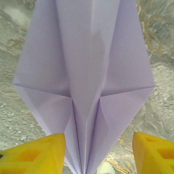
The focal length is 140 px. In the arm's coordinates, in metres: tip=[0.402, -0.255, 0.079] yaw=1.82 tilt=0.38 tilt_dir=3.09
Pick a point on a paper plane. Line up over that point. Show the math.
Paper plane: at (87, 72)
Going straight down, the gripper lands at: (94, 124)
Offset right in the image ~ -0.005 m
Offset up in the image ~ 0.045 m
Image right, in the arm's axes = (cos(yaw), sin(yaw)) = (cos(1.82), sin(1.82)) = (-0.247, 0.969)
Image up, in the arm's axes = (-sin(yaw), cos(yaw)) = (-0.969, -0.247)
Move = offset right * image right + offset up * image up = -0.005 * (-0.247, 0.969) + 0.045 * (-0.969, -0.247) = (-0.042, -0.016) m
Target = tip + move = (0.402, -0.255) + (-0.042, -0.016) = (0.360, -0.271) m
Distance to move = sqrt((-0.042)**2 + (-0.016)**2) = 0.045 m
Lined up to begin with (within 0.02 m)? 0.045 >= 0.02, so no
